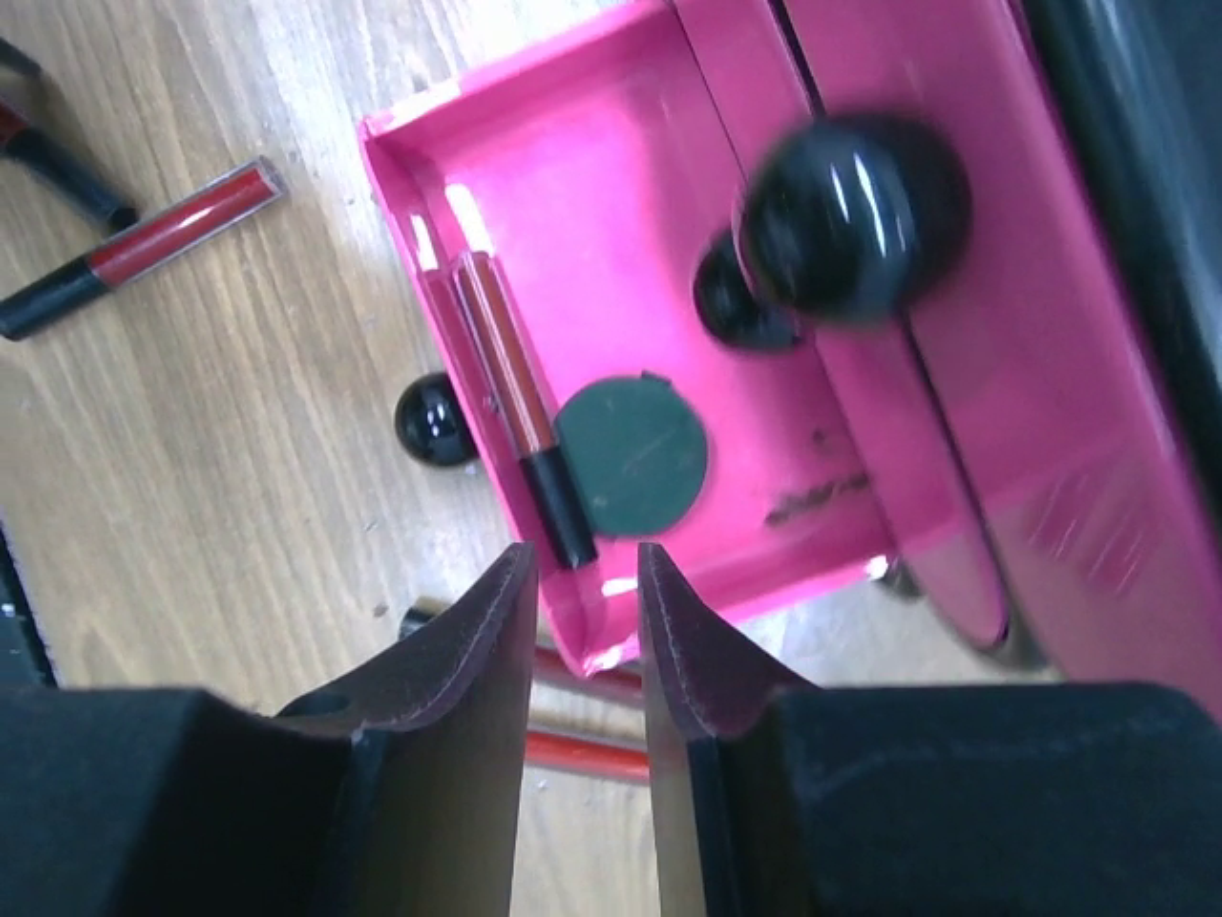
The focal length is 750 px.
| the round dark green compact grasp width | 4.3cm |
| the lip tube at (252, 186) camera depth | 23.9cm |
| the round dark green compact camera distance | 23.6cm |
